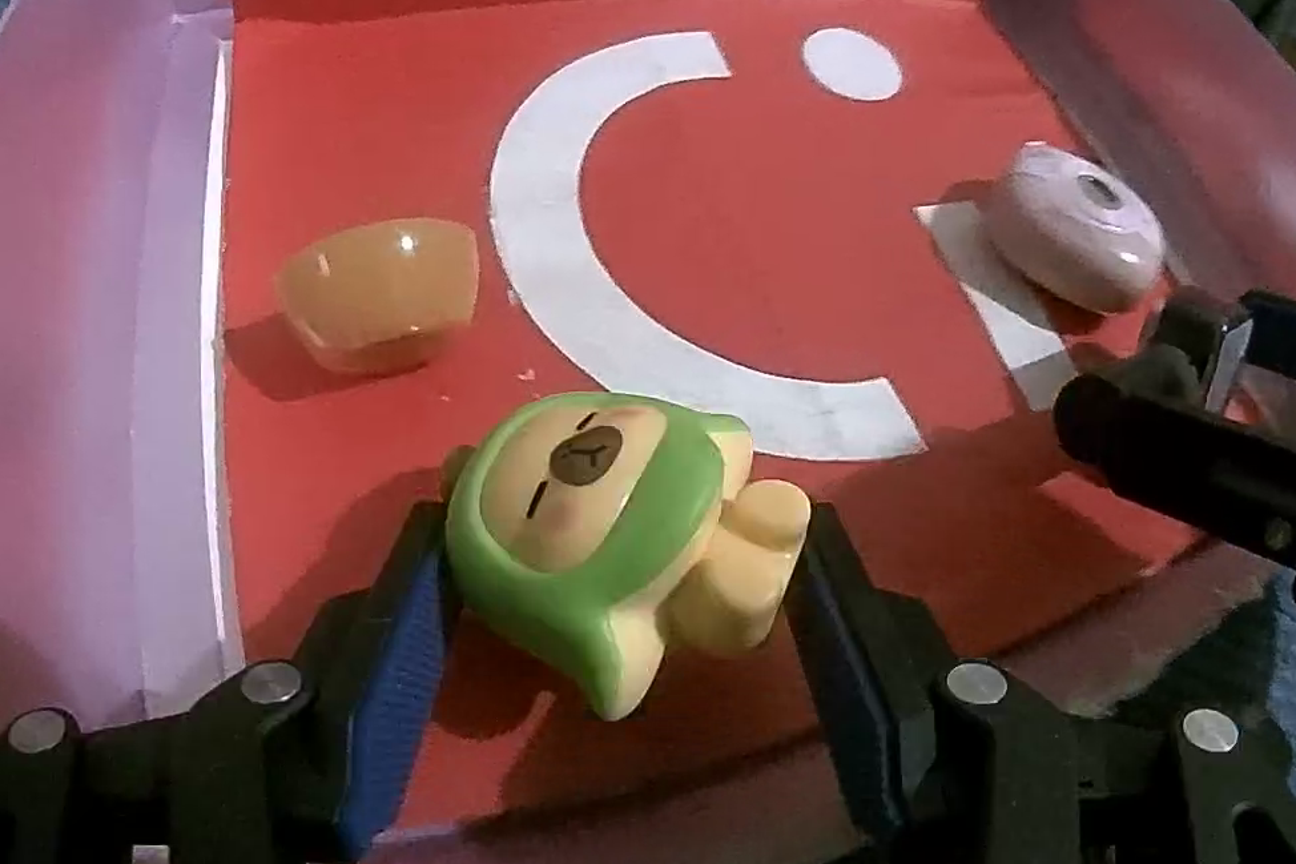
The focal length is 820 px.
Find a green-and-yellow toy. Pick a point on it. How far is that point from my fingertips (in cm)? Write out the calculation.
Where the fingertips would meet: at (616, 530), depth ≈ 13.1 cm
Green-and-yellow toy: at (614, 531), depth ≈ 9.6 cm
Ahead = object depth - fingertip depth = 9.6 - 13.1 = -3.5 cm
Right of the fingertips ≈ 0.0 cm
Down from the fingertips ≈ -0.9 cm
Distance = √(ahead² + right² + down²) = √((-3.5)² + 0.0² + (-0.9)²) = 3.6 cm
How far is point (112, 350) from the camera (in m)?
0.137
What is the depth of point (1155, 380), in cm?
13.3
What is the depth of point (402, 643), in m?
0.085
